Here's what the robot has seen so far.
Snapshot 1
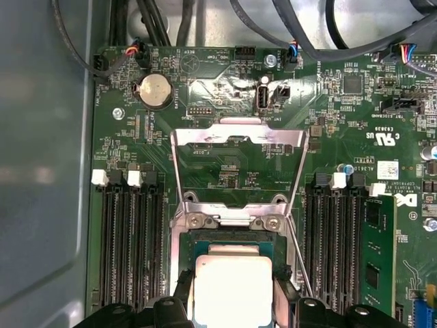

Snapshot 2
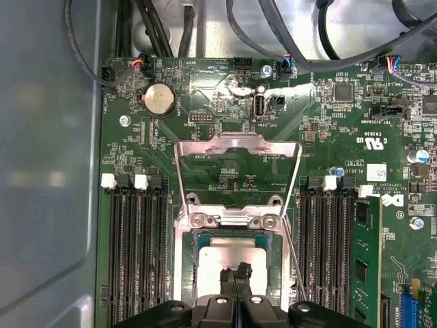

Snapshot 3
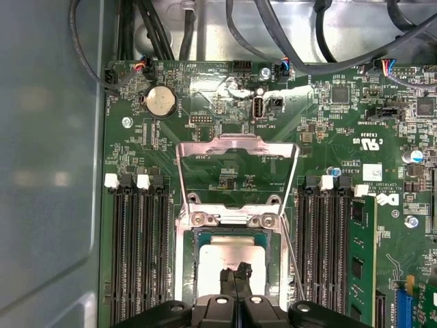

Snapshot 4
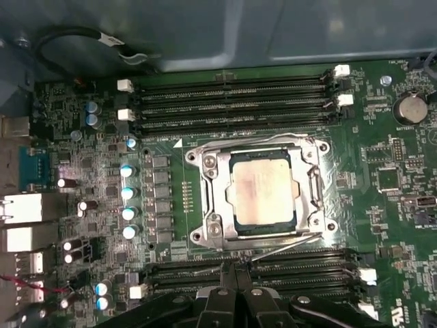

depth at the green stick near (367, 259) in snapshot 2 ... 15.6 cm
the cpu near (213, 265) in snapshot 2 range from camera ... 17.1 cm
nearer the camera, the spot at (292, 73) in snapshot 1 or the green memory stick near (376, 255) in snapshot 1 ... The green memory stick near (376, 255) in snapshot 1
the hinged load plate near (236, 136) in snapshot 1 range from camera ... 16.9 cm
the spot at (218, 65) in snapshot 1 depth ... 17.1 cm
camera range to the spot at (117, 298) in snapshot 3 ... 18.4 cm
